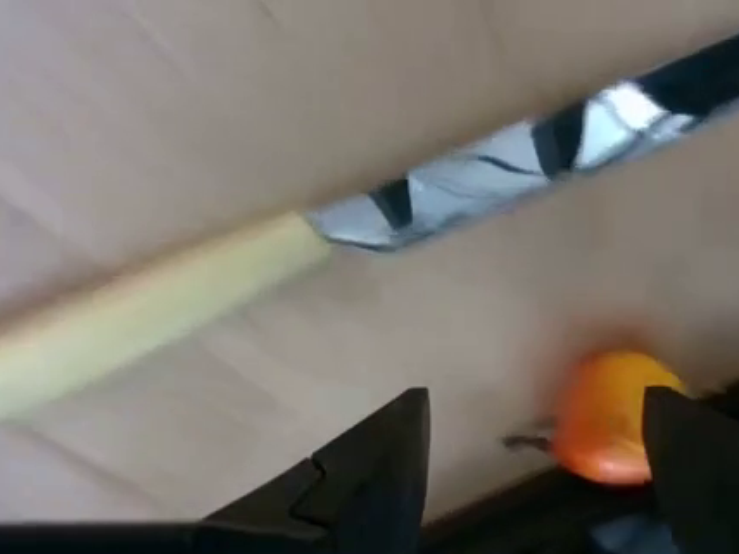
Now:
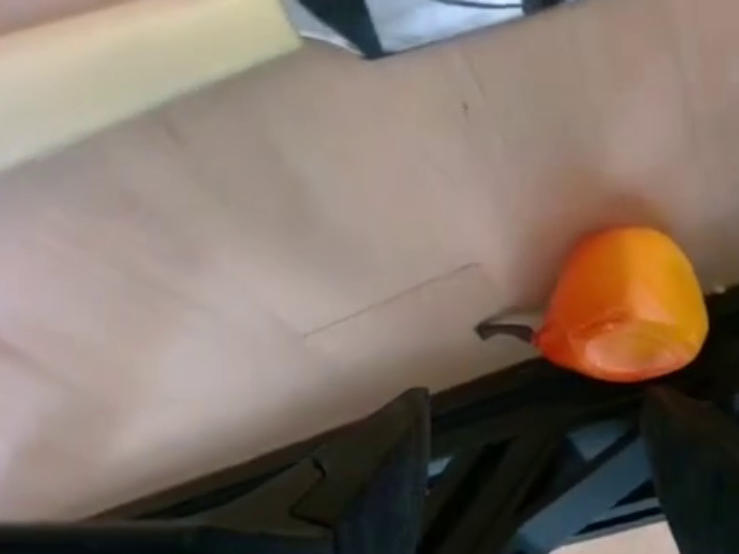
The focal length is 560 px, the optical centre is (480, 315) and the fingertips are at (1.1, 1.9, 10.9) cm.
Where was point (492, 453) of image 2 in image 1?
out of view
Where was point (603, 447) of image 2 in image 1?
[625, 538]
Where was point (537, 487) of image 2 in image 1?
out of view
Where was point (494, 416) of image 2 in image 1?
[525, 519]
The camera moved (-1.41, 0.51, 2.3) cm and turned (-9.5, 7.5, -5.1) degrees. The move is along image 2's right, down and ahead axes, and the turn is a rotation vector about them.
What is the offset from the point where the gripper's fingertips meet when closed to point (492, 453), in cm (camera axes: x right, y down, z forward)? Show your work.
Match in image 1: out of view, so can't triangulate
Estimated depth ≈ 12.7 cm
Right of the camera = (x - centre x) * depth / focal length = (492 - 480) * 12.7 / 560 = 0.3 cm
Down from the camera = (y - centre y) * depth / focal length = (453 - 315) * 12.7 / 560 = 3.1 cm
From the fingertips = (right, down, depth) - fingertips = (0.3, 3.1, 12.7) - (1.1, 1.9, 10.9) = (-0.8, 1.2, 1.8) cm
Between the fingers? no
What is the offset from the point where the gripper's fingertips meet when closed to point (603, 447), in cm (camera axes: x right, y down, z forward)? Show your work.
Match in image 1: (625, 538)
Lens distortion: small
Corrected for the turn = (625, 538) rotated by (9.5, -7.5, 5.1) degrees = (529, 440)
Parallax in x = 529 - 603 = -74 px
Pixels from centre = 529 - 480 = 49 px
Depth = (focal length * move right - pixels from centre * move ahead) / parallax = (560 * (-1.41) - 49 * 2.3) / (-74) = (-789.6 - 112.7) / (-74) = -902.3 / (-74) = 12.2 cm
Right of the camera = (x - centre x) * depth / focal length = (603 - 480) * 12.2 / 560 = 2.7 cm
Down from the camera = (y - centre y) * depth / focal length = (447 - 315) * 12.2 / 560 = 2.9 cm
From the fingertips = (right, down, depth) - fingertips = (2.7, 2.9, 12.2) - (1.1, 1.9, 10.9) = (1.6, 1.0, 1.3) cm
Between the fingers? maybe
